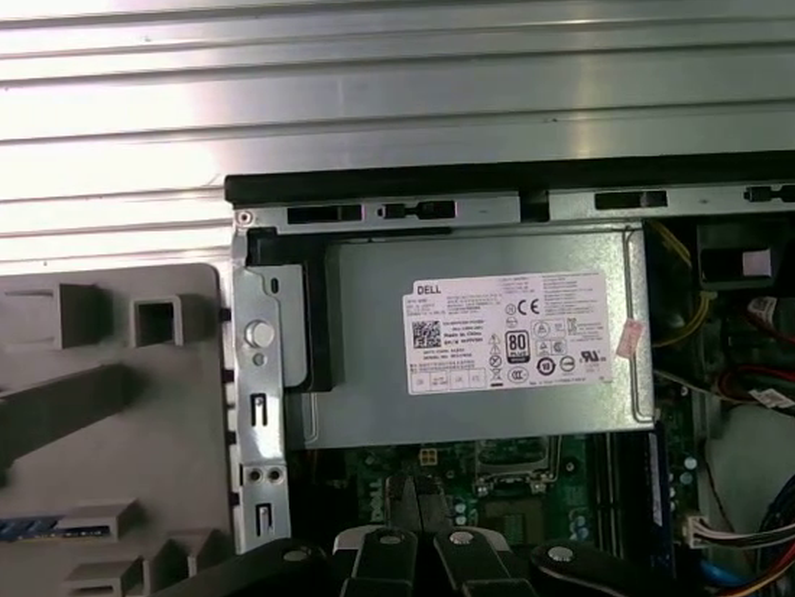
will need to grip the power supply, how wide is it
3.3 inches
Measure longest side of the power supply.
4.8 inches
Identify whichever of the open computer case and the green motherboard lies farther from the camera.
The green motherboard
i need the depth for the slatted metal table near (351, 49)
15.0 inches
